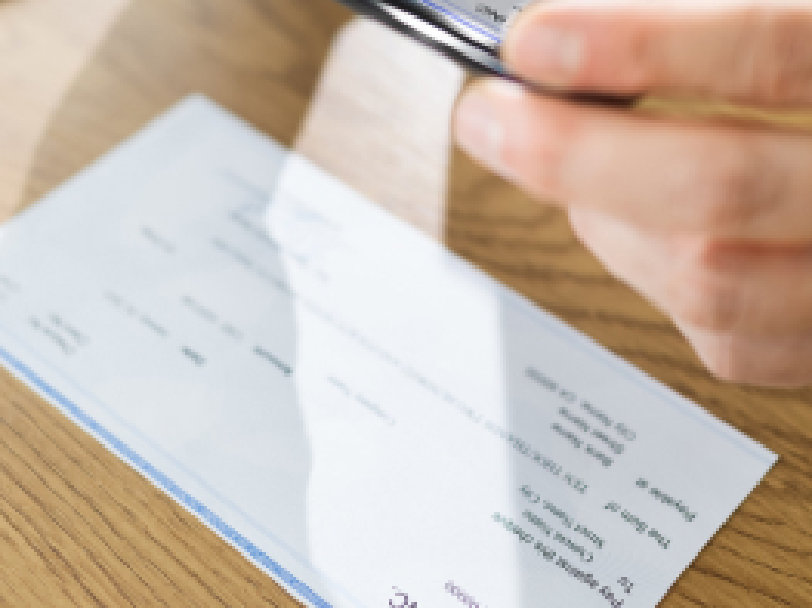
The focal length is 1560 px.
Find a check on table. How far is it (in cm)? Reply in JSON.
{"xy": [359, 412], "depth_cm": 33.4}
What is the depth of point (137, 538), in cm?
31.1
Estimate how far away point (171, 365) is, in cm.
34.1
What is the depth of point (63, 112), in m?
0.396
